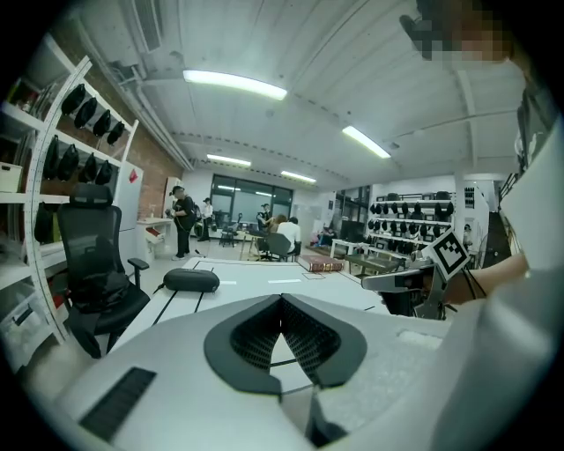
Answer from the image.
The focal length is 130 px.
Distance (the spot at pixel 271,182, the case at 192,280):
4.90 m.
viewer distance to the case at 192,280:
0.32 m.
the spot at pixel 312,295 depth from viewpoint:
0.43 m.
